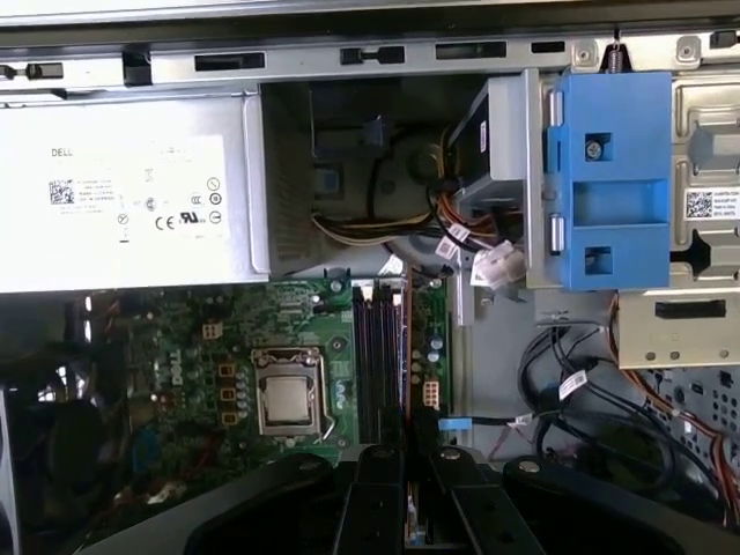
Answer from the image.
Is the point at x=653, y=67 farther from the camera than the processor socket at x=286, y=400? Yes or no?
No.

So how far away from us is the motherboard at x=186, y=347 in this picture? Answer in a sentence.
The camera is 0.339m from the motherboard at x=186, y=347.

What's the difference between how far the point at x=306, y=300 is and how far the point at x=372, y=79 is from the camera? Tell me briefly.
Approximately 0.156m.

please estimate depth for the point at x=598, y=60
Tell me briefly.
Somewhere near 0.173m.

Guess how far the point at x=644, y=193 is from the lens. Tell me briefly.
0.180m, roughly.

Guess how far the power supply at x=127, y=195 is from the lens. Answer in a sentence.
Its depth is about 0.188m.

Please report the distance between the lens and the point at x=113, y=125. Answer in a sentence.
It's 0.186m away.

